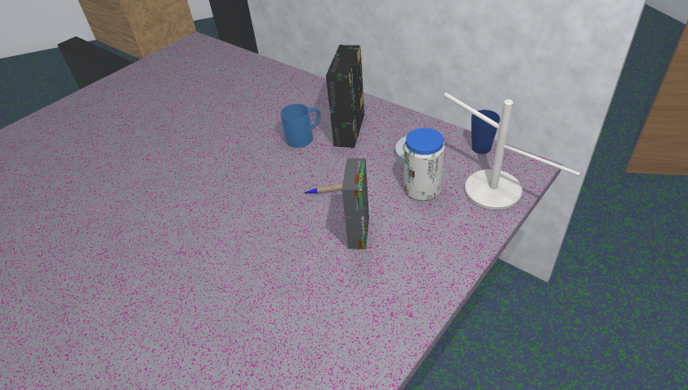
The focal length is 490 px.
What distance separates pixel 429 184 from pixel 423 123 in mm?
309

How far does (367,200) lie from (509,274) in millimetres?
1090

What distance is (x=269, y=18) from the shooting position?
2019 millimetres

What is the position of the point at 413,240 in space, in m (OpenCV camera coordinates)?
(0.148, 0.098, 1.052)

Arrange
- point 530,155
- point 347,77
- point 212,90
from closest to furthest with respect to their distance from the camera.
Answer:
point 530,155 < point 347,77 < point 212,90

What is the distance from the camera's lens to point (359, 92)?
4.241ft

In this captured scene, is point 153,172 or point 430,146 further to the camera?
point 153,172

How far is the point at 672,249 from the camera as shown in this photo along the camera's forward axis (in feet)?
6.356

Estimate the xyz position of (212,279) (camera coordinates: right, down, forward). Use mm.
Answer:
(-271, 174, 1018)

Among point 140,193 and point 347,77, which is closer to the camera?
point 347,77

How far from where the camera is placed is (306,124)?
1282 mm

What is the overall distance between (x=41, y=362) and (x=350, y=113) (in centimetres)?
83.2

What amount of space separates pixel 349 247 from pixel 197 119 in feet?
2.260

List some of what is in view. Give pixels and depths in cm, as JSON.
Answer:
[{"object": "box", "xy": [346, 95], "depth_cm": 119.1}, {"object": "mug", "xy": [299, 127], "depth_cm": 127.6}, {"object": "cup", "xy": [483, 132], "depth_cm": 118.8}, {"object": "jar", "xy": [423, 163], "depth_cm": 105.6}]

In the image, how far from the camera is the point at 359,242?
3.380 feet

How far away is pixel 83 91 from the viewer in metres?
1.628

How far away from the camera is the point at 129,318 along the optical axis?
37.96 inches

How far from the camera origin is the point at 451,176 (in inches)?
46.82
